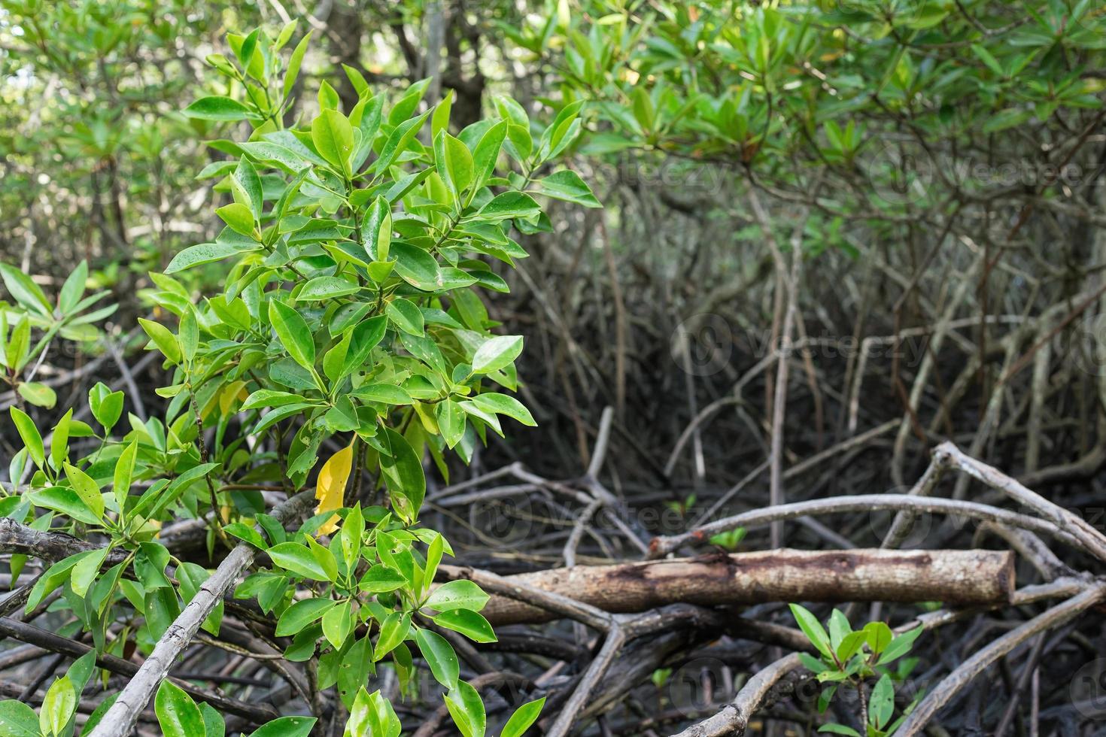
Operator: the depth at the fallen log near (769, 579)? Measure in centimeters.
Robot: Approximately 167.3cm.
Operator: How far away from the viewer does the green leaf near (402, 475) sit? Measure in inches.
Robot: Approximately 51.3in.
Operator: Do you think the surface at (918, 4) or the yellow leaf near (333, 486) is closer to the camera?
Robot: The yellow leaf near (333, 486).
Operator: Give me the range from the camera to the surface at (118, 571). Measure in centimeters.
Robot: Approximately 120.5cm.
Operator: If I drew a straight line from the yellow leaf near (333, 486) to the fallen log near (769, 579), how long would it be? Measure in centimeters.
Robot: Approximately 69.5cm.
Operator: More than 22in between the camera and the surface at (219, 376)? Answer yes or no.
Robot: Yes.
